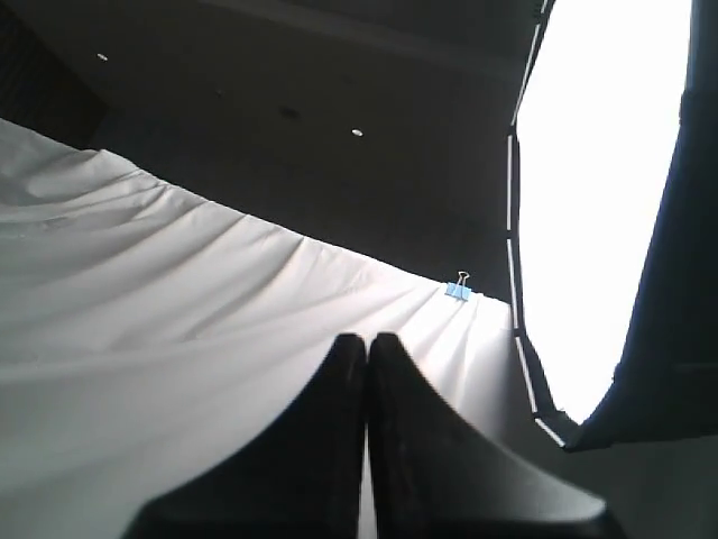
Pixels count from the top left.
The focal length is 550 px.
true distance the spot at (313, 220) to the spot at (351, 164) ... 0.54 m
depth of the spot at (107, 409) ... 1.10 m
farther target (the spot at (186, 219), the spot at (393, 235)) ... the spot at (393, 235)
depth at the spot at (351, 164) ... 4.14 m
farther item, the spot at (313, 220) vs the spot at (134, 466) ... the spot at (313, 220)
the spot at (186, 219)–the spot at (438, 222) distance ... 3.25 m
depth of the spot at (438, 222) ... 4.27 m
